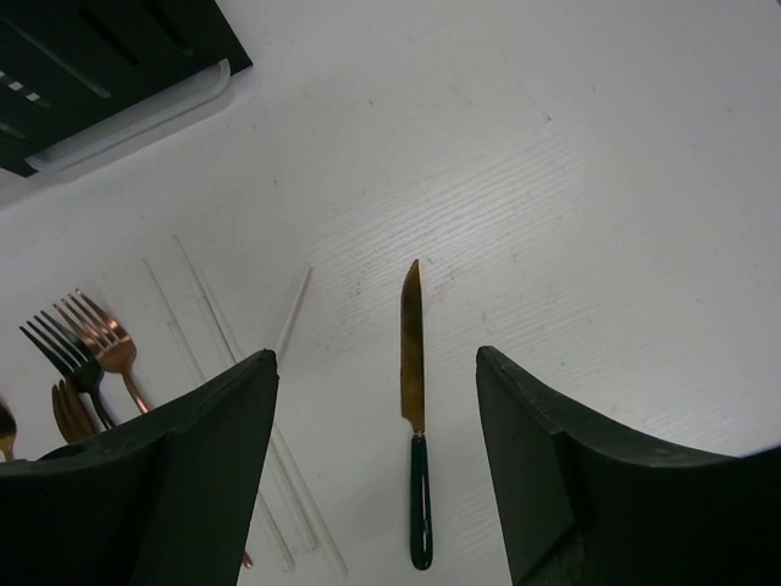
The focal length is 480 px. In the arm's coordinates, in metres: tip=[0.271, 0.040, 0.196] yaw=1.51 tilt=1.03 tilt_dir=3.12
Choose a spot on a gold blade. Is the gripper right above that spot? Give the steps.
Gold blade: at (413, 379)
Spot straight below the gripper: (408, 365)
Gap right in the image ≈ 0.003 m
Gap up in the image ≈ -0.009 m
Image right, in the arm's axes = (cos(yaw), sin(yaw)) = (cos(1.51), sin(1.51)) = (0.061, 0.998)
Image up, in the arm's axes = (-sin(yaw), cos(yaw)) = (-0.998, 0.061)
Move = gap right × image right + gap up × image up = 0.003 × (0.061, 0.998) + (-0.009) × (-0.998, 0.061) = (0.009, 0.002) m
Target = tip + move = (0.271, 0.040) + (0.009, 0.002) = (0.280, 0.042) m
Length of the move = √(0.009² + 0.002²) = 0.009 m
Lined up (within 0.02 m)? 0.009 < 0.02, so yes
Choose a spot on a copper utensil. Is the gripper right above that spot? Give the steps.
Copper utensil: at (99, 329)
Spot straight below the gripper: (408, 365)
Gap right in the image ≈ -0.213 m
Gap up in the image ≈ 0.028 m
Image right, in the arm's axes = (cos(yaw), sin(yaw)) = (cos(1.51), sin(1.51)) = (0.061, 0.998)
Image up, in the arm's axes = (-sin(yaw), cos(yaw)) = (-0.998, 0.061)
Move = gap right × image right + gap up × image up = -0.213 × (0.061, 0.998) + 0.028 × (-0.998, 0.061) = (-0.041, -0.211) m
Target = tip + move = (0.271, 0.040) + (-0.041, -0.211) = (0.230, -0.171) m
Length of the move = √((-0.041)² + (-0.211)²) = 0.215 m
Lined up (within 0.02 m)? 0.215 ≥ 0.02, so no
